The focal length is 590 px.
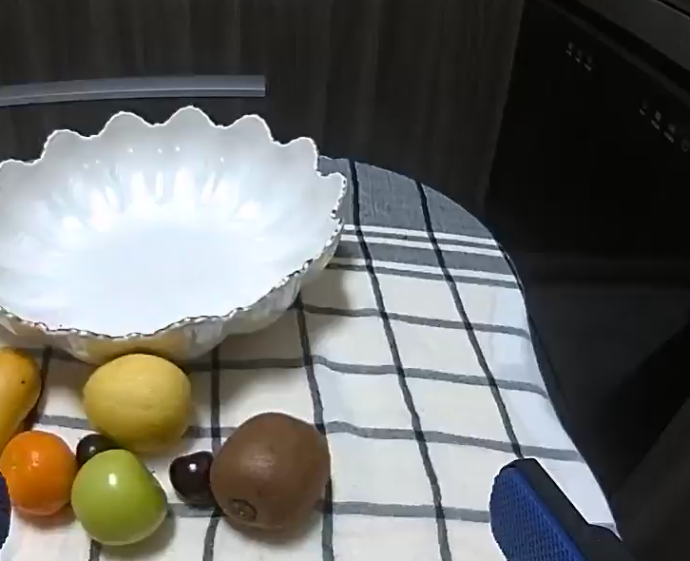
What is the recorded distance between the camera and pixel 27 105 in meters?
0.859

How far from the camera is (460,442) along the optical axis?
34.2 centimetres

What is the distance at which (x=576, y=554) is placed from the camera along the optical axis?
0.258ft

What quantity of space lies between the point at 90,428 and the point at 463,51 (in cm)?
81.5

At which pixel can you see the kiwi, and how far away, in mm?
(271, 472), 262 mm

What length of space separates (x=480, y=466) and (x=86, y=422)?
23.7 centimetres

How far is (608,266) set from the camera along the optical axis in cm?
64.8

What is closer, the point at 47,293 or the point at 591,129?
the point at 47,293

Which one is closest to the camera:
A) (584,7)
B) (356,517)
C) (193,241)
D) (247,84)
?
(356,517)

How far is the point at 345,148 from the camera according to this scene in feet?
3.260

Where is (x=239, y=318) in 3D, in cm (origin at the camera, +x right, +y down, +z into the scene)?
(-5.9, 2.1, 32.8)

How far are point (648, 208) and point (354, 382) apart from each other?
39.2 centimetres

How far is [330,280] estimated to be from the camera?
0.445 meters

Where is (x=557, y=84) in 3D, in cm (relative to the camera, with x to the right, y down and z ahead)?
(29.9, -26.6, 74.1)

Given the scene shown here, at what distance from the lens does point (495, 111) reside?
38.14 inches

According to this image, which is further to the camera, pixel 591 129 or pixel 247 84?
pixel 247 84

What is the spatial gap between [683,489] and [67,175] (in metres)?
0.633

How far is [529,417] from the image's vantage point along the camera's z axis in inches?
14.16
